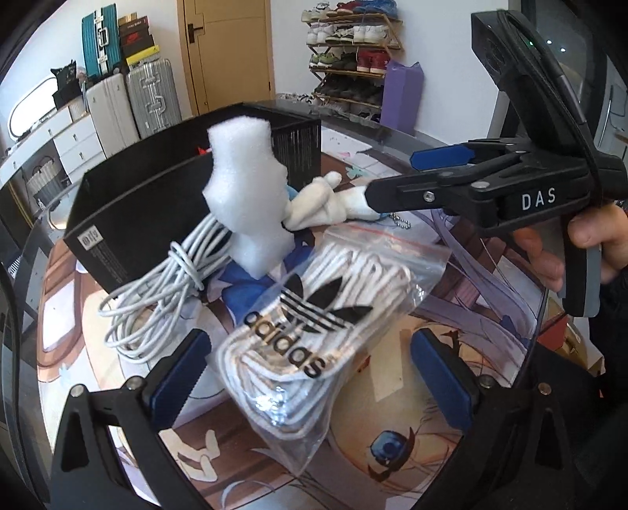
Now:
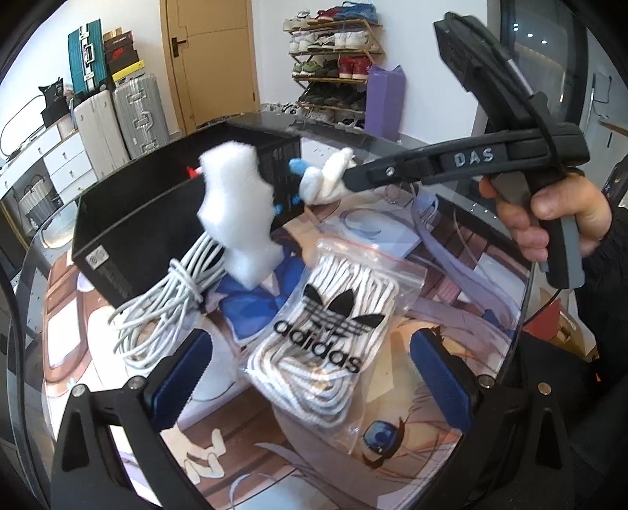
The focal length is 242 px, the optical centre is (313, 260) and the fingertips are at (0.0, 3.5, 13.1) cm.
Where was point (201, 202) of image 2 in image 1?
[207, 180]
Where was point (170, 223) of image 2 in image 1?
[173, 204]
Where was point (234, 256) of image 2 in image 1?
[240, 242]
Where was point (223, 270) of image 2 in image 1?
[228, 256]
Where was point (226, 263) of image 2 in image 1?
[232, 249]
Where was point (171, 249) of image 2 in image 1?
[173, 232]
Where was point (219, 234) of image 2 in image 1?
[226, 217]
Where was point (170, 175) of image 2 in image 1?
[178, 155]
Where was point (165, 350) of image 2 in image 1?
[160, 339]
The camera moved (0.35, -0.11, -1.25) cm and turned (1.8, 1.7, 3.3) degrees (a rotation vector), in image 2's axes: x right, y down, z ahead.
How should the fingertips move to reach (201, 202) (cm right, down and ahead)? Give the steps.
In image 1: (207, 180)
Lens distortion: too large to triangulate
Depth by eye ≈ 13.0 cm
Right of the camera ≈ -6.7 cm
Down from the camera ≈ -3.5 cm
Offset = (right, down, depth) − fingertips = (-6.7, -3.5, 13.0) − (0.0, 3.5, 13.1) = (-6.7, -7.0, -0.1) cm
Would the fingertips close on that exact spot? no
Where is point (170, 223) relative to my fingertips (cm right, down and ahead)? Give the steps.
In image 1: (173, 204)
Lens distortion: too large to triangulate
Depth by eye ≈ 12.0 cm
Right of the camera ≈ -8.2 cm
Down from the camera ≈ -2.1 cm
Offset = (right, down, depth) − fingertips = (-8.2, -2.1, 12.0) − (0.0, 3.5, 13.1) = (-8.2, -5.6, -1.1) cm
Would the fingertips close on that exact spot? no
